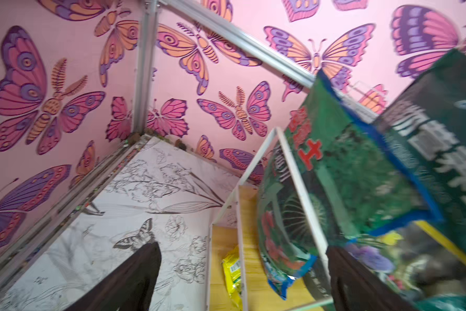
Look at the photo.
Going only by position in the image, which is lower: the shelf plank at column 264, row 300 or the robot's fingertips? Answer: The shelf plank at column 264, row 300.
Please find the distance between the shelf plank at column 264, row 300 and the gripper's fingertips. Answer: ~21.1cm.
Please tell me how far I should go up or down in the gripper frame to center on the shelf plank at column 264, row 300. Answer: Down 19.6cm.
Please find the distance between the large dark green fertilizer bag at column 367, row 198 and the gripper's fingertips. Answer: ~10.6cm.
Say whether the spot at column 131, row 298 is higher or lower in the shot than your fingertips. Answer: Lower.
